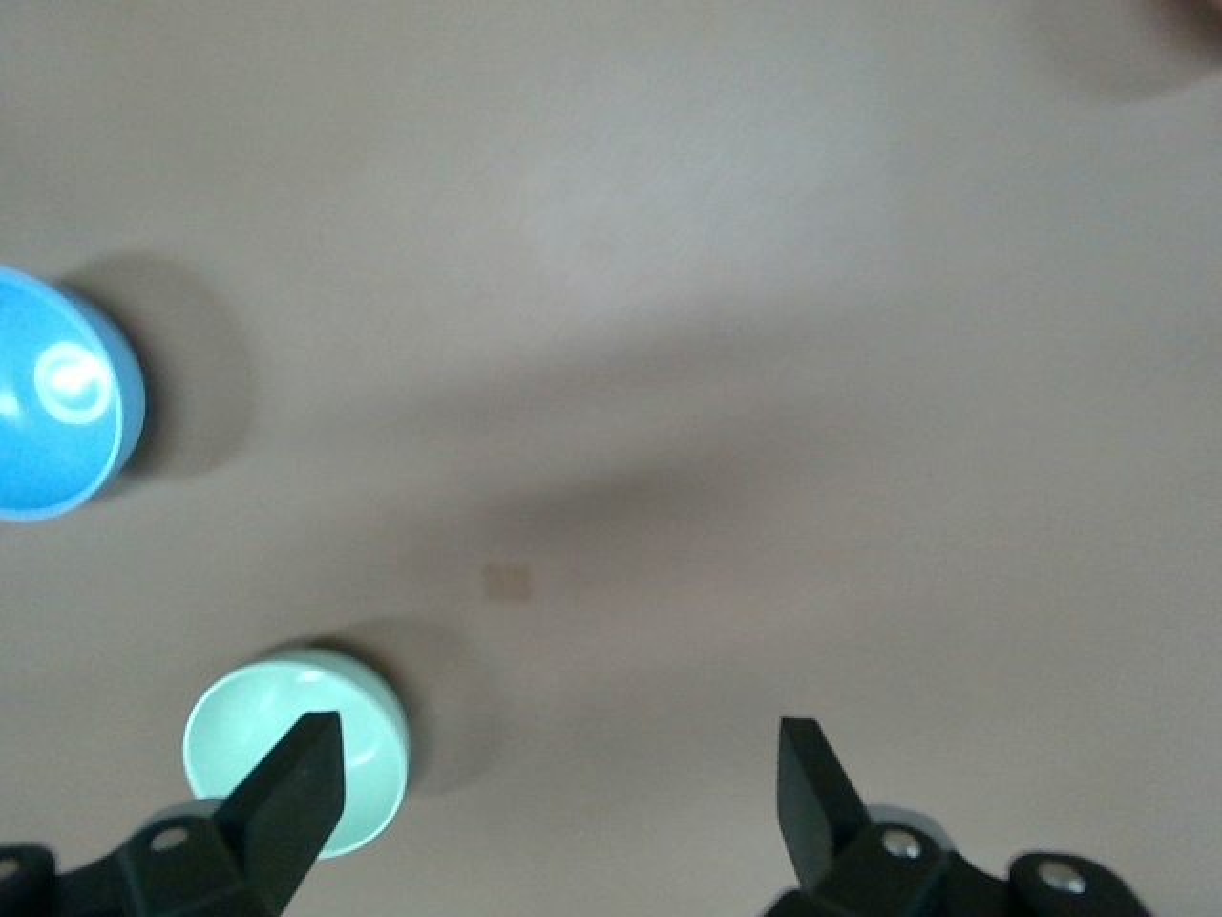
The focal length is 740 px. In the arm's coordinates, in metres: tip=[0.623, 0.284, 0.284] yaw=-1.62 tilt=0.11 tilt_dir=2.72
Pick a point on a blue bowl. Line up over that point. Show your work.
Blue bowl: pixel (69, 371)
Spot straight below the gripper: (612, 457)
Gap right in the picture ≈ -0.315 m
Gap up in the picture ≈ 0.056 m
Picture right, in the arm's axes = (cos(yaw), sin(yaw)) = (cos(-1.62), sin(-1.62)) = (-0.049, -0.999)
Picture up, in the arm's axes = (-sin(yaw), cos(yaw)) = (0.999, -0.049)
Move = gap right · picture right + gap up · picture up = -0.315 · (-0.049, -0.999) + 0.056 · (0.999, -0.049) = (0.071, 0.312) m
New position = tip + move = (0.623, 0.284) + (0.071, 0.312) = (0.694, 0.596) m
Length of the move = √(0.071² + 0.312²) = 0.320 m
Lined up before moving (within 0.02 m)? 0.320 ≥ 0.02, so no
